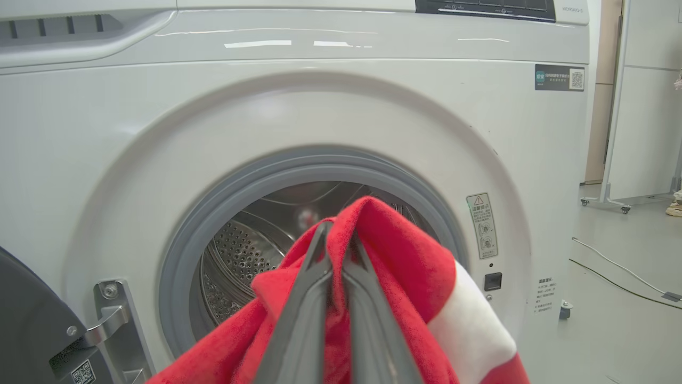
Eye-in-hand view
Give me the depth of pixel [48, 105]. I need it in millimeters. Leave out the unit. 180
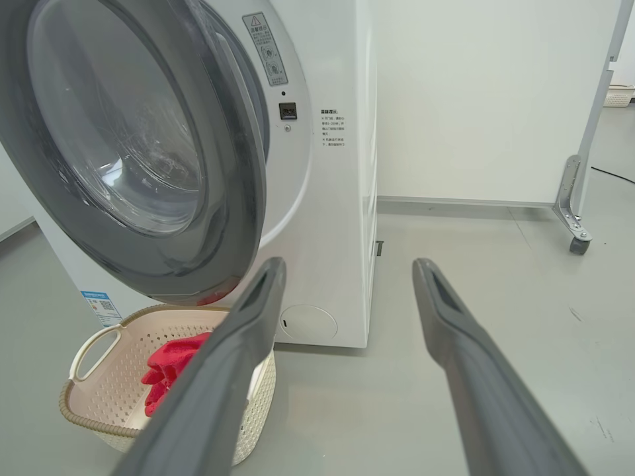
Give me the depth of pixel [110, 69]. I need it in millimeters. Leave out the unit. 437
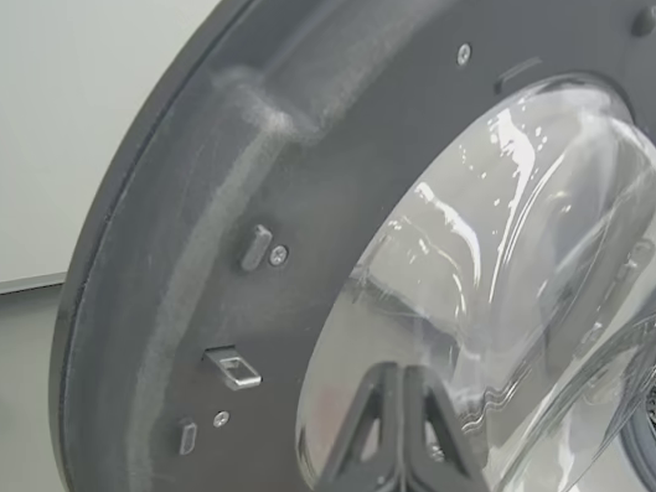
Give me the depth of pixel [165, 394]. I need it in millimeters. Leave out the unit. 221
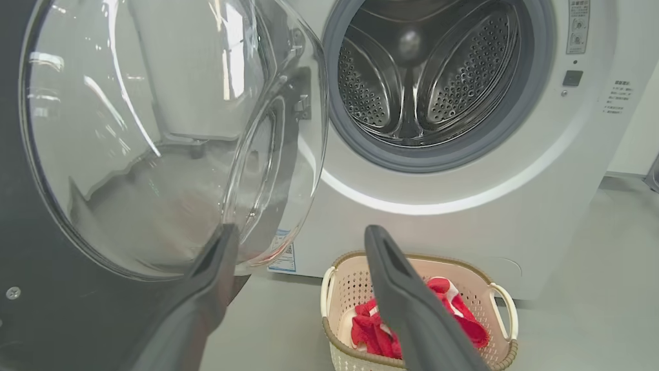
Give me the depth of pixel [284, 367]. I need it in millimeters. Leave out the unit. 547
